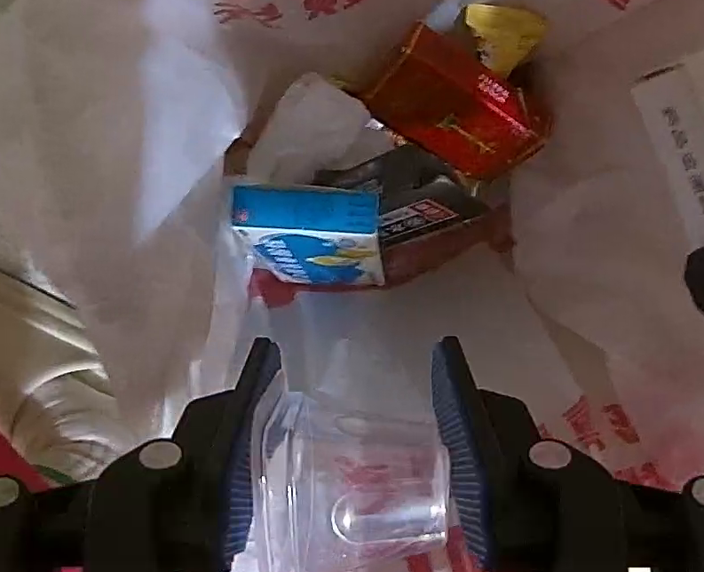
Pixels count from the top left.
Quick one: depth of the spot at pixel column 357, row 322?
roughly 280 mm
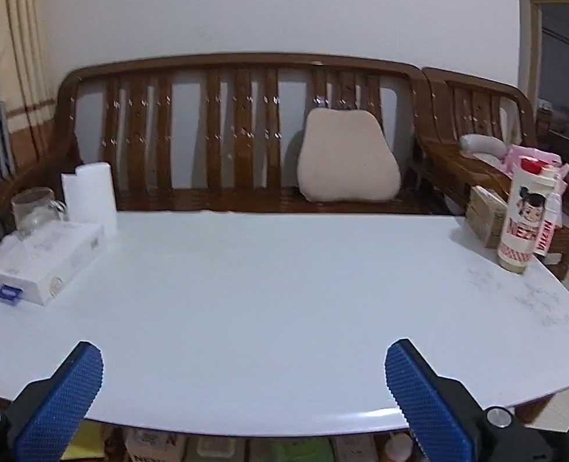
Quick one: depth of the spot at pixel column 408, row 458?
roughly 557 mm
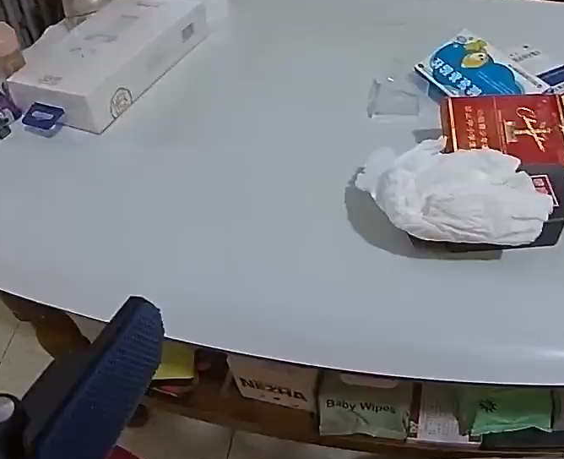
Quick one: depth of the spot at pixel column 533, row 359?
roughly 245 mm
